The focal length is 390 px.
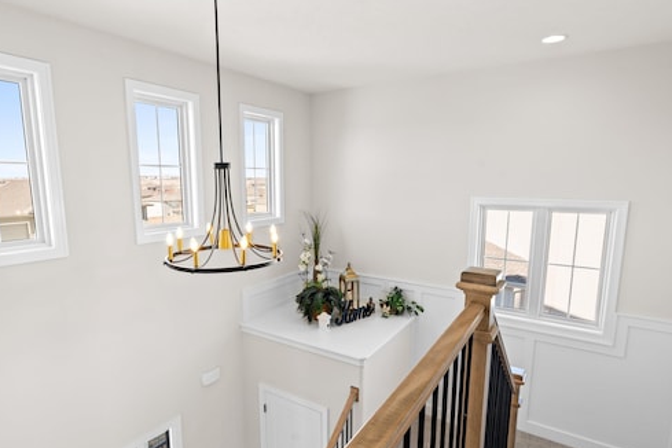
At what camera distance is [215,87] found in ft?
11.9

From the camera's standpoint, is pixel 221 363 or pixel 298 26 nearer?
pixel 298 26

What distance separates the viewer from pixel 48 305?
103 inches

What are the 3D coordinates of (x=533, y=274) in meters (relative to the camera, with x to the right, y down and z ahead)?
(1.91, 0.49, 3.88)

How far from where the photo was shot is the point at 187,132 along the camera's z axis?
3478mm

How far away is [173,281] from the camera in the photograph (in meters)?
3.41

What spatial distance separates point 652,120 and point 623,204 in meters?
0.67

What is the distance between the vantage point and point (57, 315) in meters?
2.65

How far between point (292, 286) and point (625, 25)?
12.5ft

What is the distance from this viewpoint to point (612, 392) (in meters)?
3.54

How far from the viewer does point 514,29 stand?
288 cm

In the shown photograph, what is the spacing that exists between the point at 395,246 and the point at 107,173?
115 inches

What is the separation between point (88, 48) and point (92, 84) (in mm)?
238

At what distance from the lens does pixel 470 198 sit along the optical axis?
4.00 m

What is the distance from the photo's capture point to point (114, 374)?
119 inches

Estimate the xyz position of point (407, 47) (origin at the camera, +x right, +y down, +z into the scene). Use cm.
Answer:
(56, -139, 323)

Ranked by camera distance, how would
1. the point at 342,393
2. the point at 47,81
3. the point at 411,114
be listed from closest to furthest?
the point at 47,81 → the point at 342,393 → the point at 411,114

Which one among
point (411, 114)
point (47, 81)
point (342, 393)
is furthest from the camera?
point (411, 114)

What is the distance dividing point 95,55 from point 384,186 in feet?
9.58

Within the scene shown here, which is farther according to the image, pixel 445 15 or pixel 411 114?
pixel 411 114

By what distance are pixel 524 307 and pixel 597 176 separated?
1.37 m

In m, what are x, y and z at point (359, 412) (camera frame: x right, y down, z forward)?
(0.21, 1.70, 3.48)

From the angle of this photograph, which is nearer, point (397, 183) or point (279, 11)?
point (279, 11)
